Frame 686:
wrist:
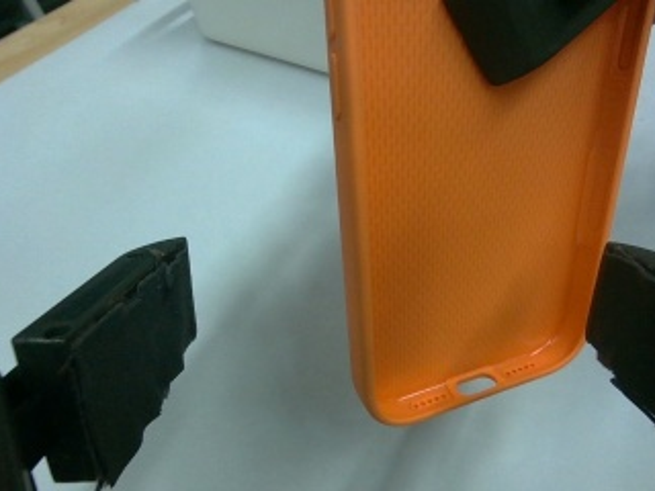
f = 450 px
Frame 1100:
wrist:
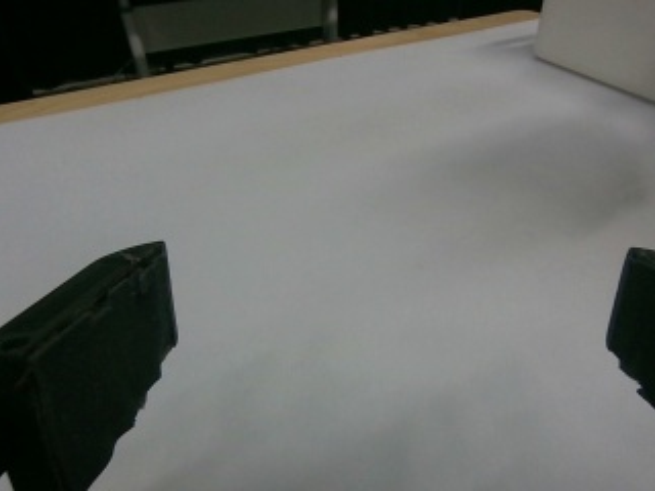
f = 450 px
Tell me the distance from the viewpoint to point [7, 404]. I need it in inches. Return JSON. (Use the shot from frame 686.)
{"estimate_in": 2.2}
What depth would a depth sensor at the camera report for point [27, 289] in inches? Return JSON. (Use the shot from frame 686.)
{"estimate_in": 9.1}
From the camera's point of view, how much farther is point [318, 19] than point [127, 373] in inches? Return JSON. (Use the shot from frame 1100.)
{"estimate_in": 68.0}
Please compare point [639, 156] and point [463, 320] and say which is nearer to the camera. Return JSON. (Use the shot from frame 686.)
{"estimate": "point [463, 320]"}
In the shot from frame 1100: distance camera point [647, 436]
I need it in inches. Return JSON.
{"estimate_in": 6.2}
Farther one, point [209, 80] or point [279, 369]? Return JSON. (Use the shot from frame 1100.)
{"estimate": "point [209, 80]"}
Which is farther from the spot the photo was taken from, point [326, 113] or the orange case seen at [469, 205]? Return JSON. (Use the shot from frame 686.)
{"estimate": "point [326, 113]"}
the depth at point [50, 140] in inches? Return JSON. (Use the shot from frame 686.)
{"estimate_in": 11.8}
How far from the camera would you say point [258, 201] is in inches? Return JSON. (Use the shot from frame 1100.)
{"estimate_in": 10.6}
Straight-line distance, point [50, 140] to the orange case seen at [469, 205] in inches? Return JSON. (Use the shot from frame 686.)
{"estimate_in": 11.6}
